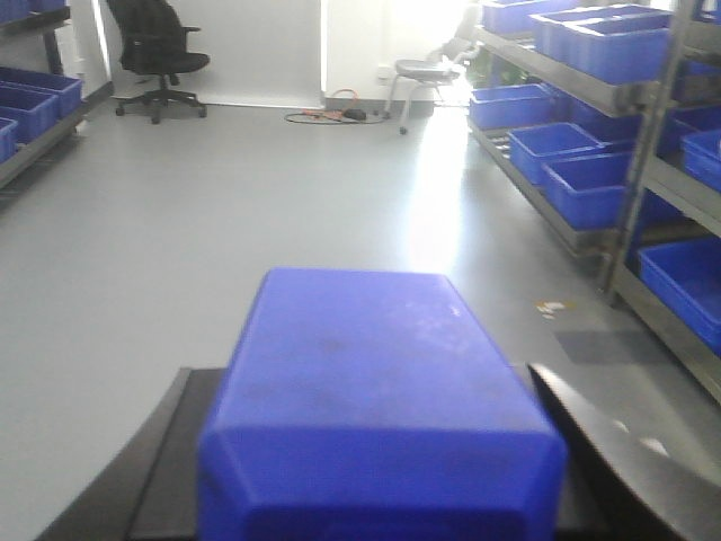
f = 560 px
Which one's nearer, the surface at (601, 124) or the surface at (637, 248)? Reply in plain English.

The surface at (637, 248) is in front.

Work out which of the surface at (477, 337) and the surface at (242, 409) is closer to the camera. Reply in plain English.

The surface at (242, 409) sits closer.

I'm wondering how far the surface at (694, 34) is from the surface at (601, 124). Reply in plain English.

About 1.15 m, straight-line.

